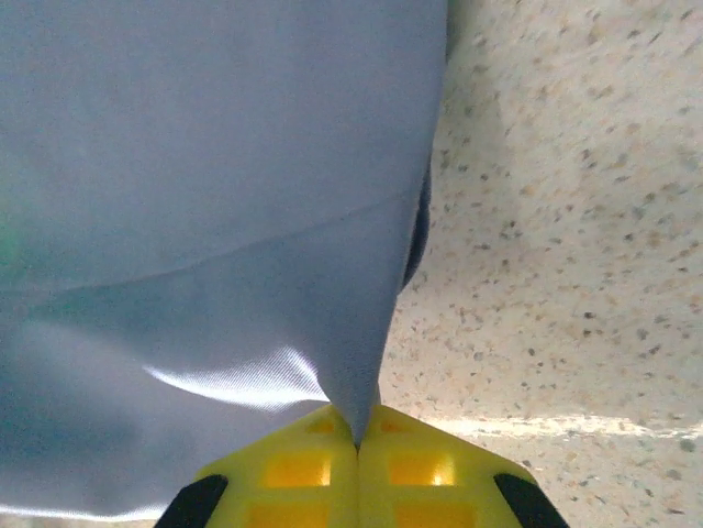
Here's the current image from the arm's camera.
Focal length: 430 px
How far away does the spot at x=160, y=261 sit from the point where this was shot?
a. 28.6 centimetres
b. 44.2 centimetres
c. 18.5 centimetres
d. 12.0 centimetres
c. 18.5 centimetres
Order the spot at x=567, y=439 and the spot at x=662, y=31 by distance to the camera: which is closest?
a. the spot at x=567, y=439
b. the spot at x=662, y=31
b. the spot at x=662, y=31
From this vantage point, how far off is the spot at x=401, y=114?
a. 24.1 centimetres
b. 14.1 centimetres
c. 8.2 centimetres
b. 14.1 centimetres
